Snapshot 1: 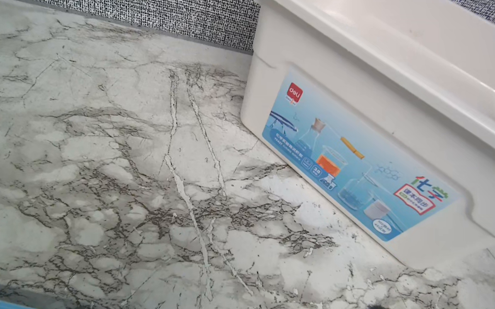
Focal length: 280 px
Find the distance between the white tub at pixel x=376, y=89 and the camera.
About 23.8 centimetres.
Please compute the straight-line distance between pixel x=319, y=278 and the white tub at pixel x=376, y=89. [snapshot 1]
About 17.5 centimetres.
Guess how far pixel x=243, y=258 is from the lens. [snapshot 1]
About 27.3 centimetres.
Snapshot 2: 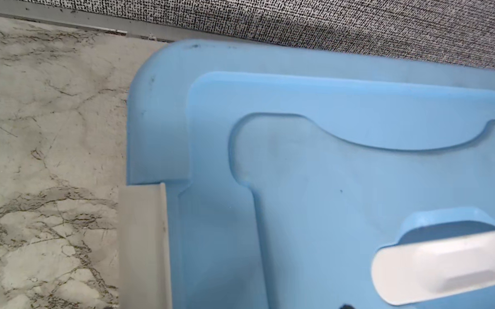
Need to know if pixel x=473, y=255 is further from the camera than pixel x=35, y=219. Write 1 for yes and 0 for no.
0
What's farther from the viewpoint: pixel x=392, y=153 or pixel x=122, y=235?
Pixel x=392, y=153.
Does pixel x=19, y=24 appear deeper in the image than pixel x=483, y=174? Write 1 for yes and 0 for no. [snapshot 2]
1
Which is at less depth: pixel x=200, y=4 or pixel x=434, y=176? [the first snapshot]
Pixel x=434, y=176.
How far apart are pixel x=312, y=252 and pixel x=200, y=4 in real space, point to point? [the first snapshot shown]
About 41.4 centimetres.
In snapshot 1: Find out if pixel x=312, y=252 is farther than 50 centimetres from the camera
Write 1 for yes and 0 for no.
0
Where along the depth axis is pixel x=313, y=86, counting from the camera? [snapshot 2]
About 15.7 centimetres.
